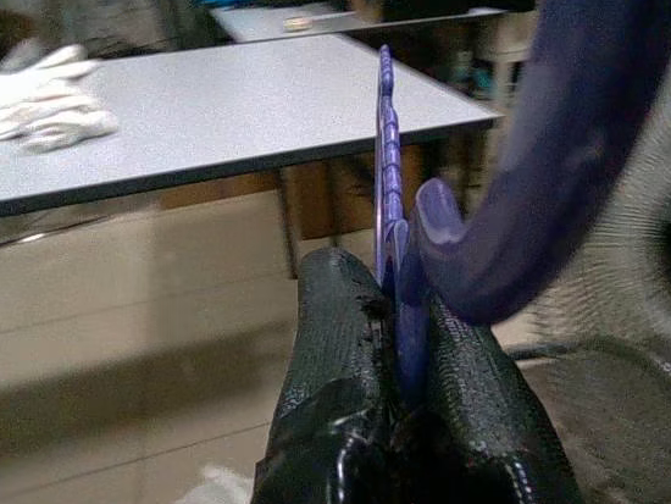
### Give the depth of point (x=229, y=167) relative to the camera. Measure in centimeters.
52.7

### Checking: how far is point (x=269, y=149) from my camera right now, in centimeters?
54.2

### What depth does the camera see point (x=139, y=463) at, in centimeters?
105.9

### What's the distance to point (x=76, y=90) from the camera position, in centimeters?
74.3

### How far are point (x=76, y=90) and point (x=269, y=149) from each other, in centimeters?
39.7

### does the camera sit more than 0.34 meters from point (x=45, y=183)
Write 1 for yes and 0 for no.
1

